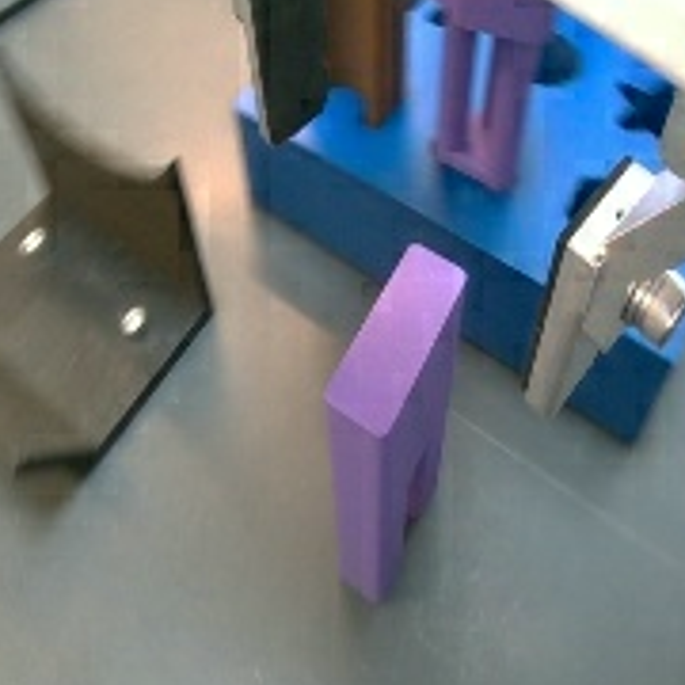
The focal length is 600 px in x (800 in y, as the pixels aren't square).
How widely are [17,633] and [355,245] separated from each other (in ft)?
0.64

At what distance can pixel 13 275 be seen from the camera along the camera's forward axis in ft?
1.04

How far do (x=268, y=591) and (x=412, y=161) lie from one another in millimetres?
160

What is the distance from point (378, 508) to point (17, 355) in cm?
20.4

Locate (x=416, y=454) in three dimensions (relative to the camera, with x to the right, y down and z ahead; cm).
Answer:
(2.5, 2.8, 20.0)

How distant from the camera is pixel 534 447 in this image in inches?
10.49

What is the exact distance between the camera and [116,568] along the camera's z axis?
0.819ft

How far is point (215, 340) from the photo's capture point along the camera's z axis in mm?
302

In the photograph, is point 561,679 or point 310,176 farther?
point 310,176

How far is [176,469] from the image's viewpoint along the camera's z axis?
10.61 inches

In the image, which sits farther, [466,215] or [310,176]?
[310,176]

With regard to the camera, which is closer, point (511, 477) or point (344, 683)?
point (344, 683)

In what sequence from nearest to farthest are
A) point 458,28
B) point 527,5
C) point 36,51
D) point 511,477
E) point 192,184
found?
point 527,5 < point 458,28 < point 511,477 < point 192,184 < point 36,51

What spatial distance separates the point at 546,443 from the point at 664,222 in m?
0.18

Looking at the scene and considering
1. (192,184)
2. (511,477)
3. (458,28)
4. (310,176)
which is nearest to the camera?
(458,28)

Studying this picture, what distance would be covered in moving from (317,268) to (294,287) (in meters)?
0.01

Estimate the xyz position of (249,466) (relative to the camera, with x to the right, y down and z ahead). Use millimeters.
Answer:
(-41, 42, 269)

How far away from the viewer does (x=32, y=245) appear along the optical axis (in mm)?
320

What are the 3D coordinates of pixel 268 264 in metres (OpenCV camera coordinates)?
(-0.040, -0.032, 0.324)

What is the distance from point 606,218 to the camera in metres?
0.11

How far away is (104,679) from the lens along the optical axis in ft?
0.75

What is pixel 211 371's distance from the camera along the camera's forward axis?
0.29 m

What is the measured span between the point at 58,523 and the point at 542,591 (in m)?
0.20
